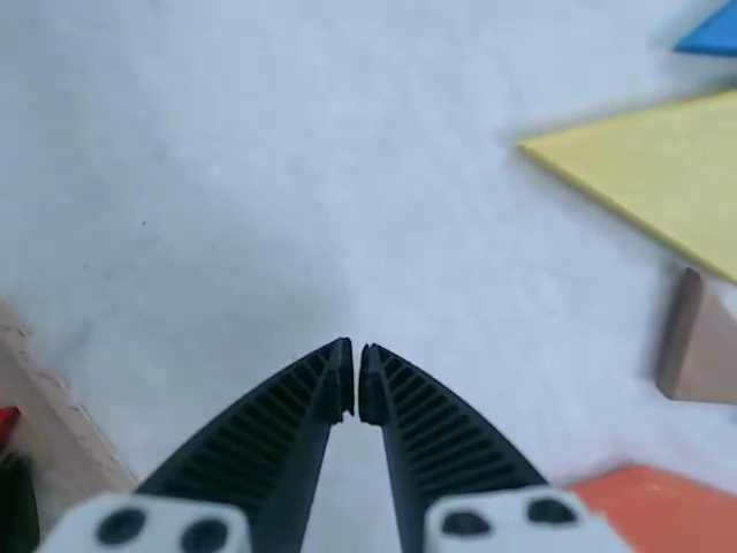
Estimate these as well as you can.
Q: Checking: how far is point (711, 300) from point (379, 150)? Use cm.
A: About 8.8 centimetres
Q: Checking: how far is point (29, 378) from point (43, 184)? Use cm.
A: About 5.7 centimetres
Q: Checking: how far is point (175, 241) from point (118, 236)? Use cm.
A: About 1.5 centimetres
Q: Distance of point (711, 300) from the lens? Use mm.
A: About 126 millimetres
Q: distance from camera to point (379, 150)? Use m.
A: About 0.127 metres
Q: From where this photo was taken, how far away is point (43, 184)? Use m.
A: About 0.135 metres
